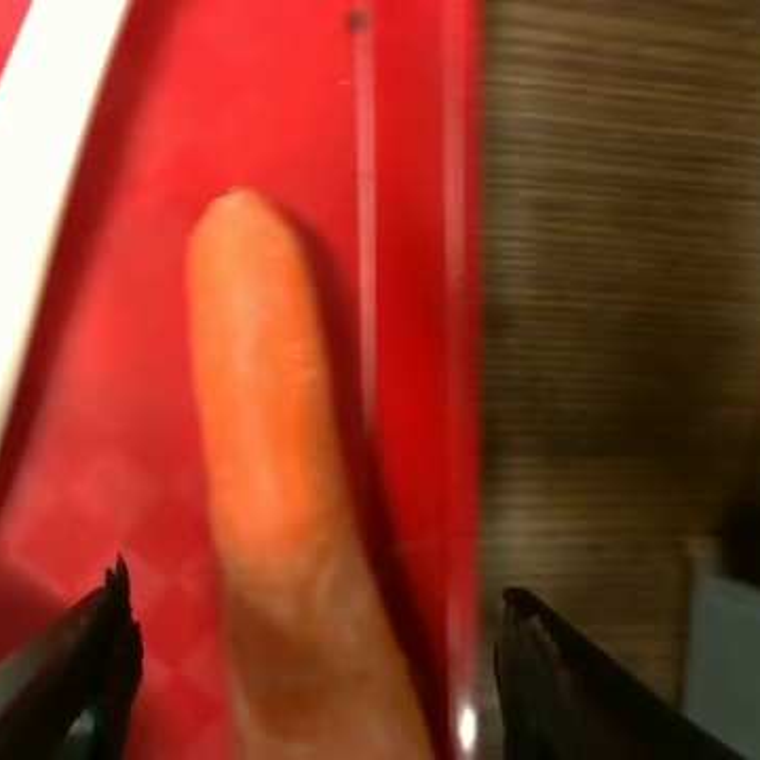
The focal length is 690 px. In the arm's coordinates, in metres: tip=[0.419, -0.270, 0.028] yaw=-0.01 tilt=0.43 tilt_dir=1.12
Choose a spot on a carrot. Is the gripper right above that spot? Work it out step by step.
Carrot: at (324, 695)
Going straight down, the gripper lands at: (299, 596)
Error right in the picture ≈ 0.003 m
Error up in the picture ≈ -0.015 m
Picture right, in the arm's axes = (cos(yaw), sin(yaw)) = (cos(-0.01), sin(-0.01)) = (1.000, -0.010)
Picture up, in the arm's axes = (-sin(yaw), cos(yaw)) = (0.010, 1.000)
Move = error right × picture right + error up × picture up = 0.003 × (1.000, -0.010) + (-0.015) × (0.010, 1.000) = (0.003, -0.015) m
New position = tip + move = (0.419, -0.270) + (0.003, -0.015) = (0.422, -0.285) m
Length of the move = √(0.003² + (-0.015)²) = 0.015 m
Lined up (within 0.02 m)? 0.015 < 0.02, so yes
